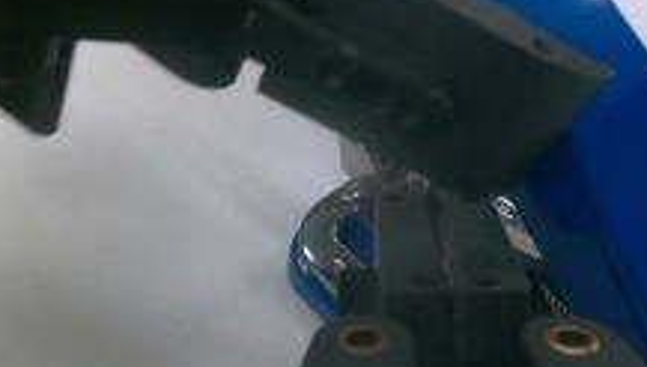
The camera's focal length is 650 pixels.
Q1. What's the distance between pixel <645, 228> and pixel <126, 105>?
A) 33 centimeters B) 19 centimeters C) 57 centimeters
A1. B

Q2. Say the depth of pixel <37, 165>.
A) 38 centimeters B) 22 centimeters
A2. B

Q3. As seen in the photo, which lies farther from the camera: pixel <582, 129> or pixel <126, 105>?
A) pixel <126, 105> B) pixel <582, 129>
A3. A

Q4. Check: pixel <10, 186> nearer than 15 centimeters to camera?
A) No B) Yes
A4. A

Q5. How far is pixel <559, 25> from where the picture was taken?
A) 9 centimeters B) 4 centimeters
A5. A

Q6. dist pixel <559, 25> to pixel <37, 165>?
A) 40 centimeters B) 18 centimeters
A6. B

